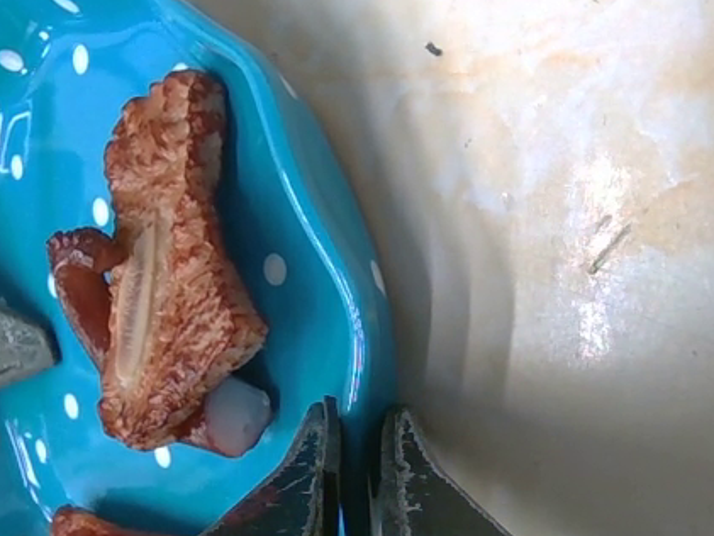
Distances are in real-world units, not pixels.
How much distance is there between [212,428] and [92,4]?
0.107m

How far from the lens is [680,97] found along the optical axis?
0.104 metres

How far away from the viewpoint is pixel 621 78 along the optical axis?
0.111 m

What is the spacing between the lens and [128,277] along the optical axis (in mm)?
155

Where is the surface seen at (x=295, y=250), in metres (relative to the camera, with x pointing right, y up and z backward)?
(-0.013, 0.003, -0.153)

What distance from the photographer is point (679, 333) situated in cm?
10.6

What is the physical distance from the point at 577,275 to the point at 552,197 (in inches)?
0.54

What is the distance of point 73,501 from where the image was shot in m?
0.227

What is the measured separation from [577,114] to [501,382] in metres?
0.049

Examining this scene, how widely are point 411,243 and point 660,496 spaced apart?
0.217ft

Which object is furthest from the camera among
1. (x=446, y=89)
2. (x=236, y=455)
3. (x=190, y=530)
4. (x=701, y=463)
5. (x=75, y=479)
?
(x=75, y=479)

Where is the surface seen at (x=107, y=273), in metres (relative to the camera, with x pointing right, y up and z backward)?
(-0.055, -0.002, -0.164)

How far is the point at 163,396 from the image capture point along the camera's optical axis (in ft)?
0.476

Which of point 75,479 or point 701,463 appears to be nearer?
point 701,463

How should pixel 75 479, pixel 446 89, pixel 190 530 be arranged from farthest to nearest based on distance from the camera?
1. pixel 75 479
2. pixel 190 530
3. pixel 446 89

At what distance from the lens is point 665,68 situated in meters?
0.105

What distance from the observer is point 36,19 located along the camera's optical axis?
0.648ft

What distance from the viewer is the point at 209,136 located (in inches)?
6.13

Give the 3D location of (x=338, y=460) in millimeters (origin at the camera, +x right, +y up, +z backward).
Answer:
(-3, -29, -108)

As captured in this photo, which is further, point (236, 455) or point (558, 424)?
point (236, 455)

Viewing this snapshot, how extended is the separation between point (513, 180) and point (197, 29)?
0.070 metres

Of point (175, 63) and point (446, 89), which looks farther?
point (175, 63)

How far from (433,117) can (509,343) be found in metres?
0.045
